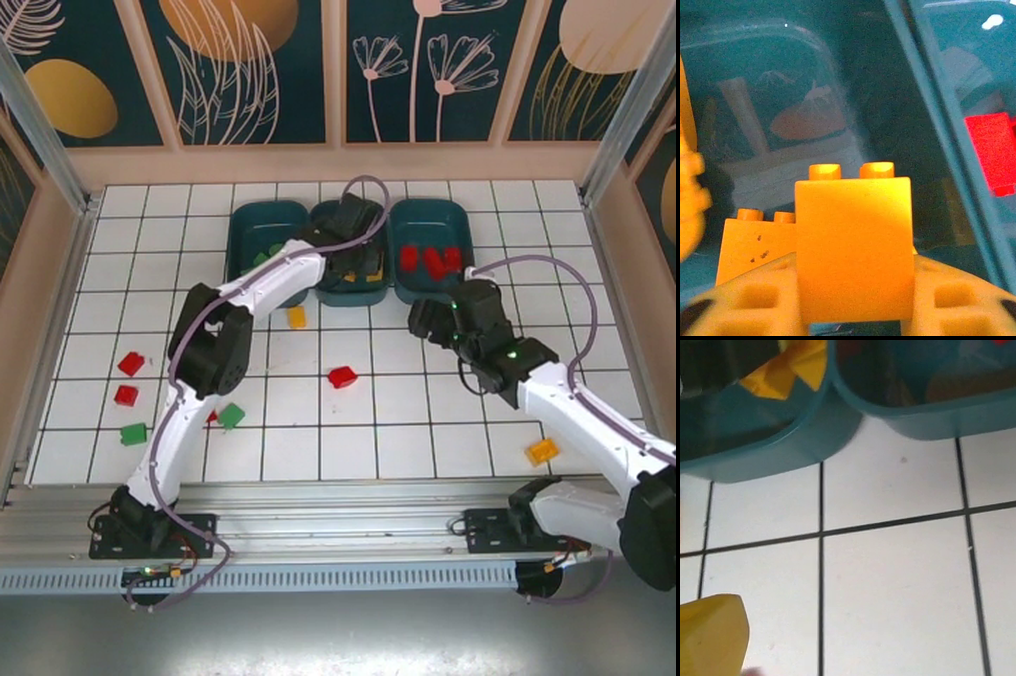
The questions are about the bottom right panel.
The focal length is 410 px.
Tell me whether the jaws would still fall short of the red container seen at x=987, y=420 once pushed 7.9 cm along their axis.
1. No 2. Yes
2
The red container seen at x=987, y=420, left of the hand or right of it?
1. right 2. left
1
